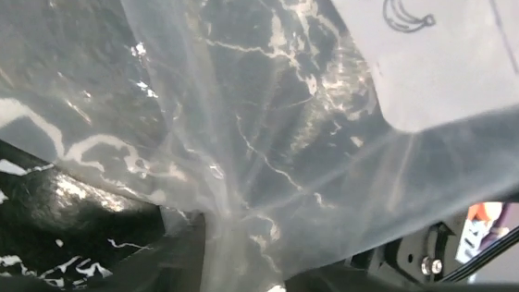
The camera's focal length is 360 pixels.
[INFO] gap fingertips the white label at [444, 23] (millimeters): 224
